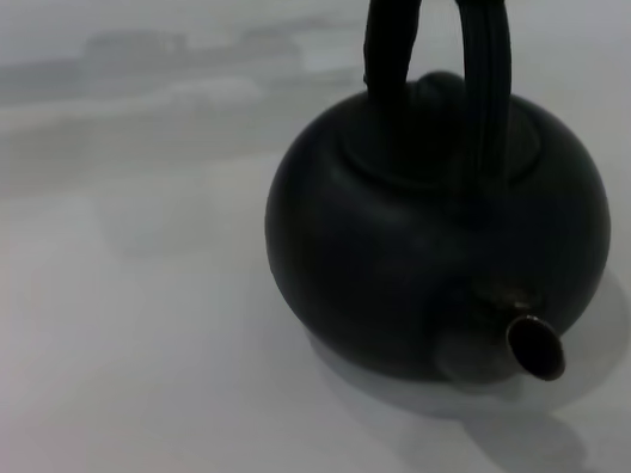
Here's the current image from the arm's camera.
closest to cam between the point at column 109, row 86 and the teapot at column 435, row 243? the teapot at column 435, row 243
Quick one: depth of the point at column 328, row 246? about 256 mm
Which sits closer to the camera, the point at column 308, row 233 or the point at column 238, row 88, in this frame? the point at column 308, row 233
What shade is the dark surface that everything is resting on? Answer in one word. White
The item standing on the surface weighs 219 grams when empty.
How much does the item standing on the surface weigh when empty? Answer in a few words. 219 grams
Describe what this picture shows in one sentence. A round black teapot with a short spout and an overhead handle sits on a pale, smooth surface.
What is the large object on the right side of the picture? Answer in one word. Teapot
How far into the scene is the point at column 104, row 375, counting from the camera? about 304 mm
